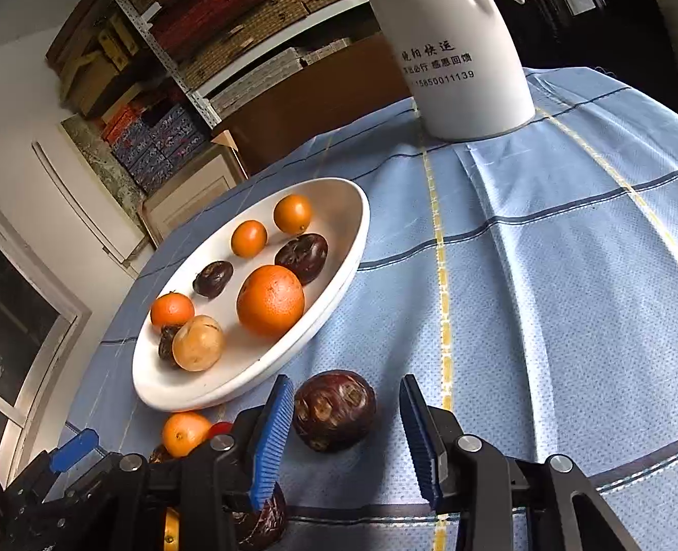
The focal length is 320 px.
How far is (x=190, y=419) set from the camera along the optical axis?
165 mm

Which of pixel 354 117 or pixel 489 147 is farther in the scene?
pixel 354 117

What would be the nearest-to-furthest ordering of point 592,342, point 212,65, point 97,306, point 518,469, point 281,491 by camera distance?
point 518,469 → point 592,342 → point 281,491 → point 212,65 → point 97,306

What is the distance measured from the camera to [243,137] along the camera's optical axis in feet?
3.701

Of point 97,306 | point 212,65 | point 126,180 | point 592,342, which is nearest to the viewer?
point 592,342

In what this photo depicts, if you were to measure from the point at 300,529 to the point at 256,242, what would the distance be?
0.259 meters

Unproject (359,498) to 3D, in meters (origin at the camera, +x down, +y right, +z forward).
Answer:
(0.098, 0.009, 0.115)

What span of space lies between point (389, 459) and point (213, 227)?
49.1 cm

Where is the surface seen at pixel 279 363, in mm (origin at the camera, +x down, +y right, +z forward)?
(47, -32, 164)

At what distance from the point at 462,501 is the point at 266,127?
1.248m

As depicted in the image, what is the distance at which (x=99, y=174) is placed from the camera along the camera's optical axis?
3.880ft

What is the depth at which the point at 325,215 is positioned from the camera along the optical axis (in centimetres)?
29.1

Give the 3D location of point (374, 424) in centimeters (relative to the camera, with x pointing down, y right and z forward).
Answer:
(7.1, 1.7, 14.0)

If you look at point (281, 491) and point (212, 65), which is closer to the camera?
point (281, 491)

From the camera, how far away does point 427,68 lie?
261 millimetres

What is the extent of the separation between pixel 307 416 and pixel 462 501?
0.089m

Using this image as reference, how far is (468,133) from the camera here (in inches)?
11.55

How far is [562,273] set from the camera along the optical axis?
0.141m

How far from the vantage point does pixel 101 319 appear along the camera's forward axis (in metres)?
1.108

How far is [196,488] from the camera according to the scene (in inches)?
2.15

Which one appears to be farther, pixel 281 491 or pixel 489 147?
pixel 489 147

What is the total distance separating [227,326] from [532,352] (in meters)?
0.225

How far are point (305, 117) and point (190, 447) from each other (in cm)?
113.3
